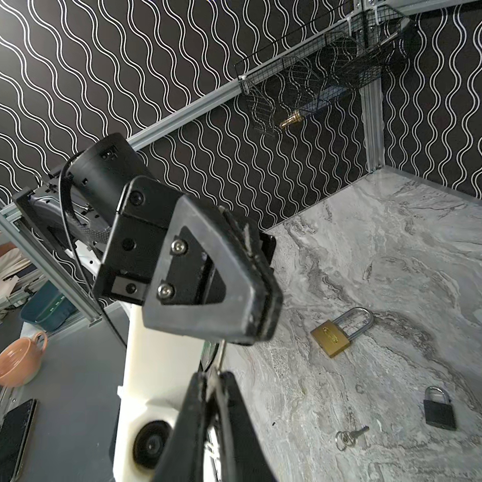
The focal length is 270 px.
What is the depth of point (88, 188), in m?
0.21
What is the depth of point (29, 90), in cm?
57.8
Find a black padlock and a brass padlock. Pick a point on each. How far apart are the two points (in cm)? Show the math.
Black padlock: pixel (439, 412), depth: about 37.5 cm
Brass padlock: pixel (329, 335), depth: about 50.9 cm
Gap across the image: about 10.9 cm
Depth gap = 50.9 - 37.5 = 13.4 cm
Total distance = sqrt(gap across the image^2 + depth gap^2) = sqrt(10.9^2 + 13.4^2) = 17.3 cm
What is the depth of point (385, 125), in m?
0.81
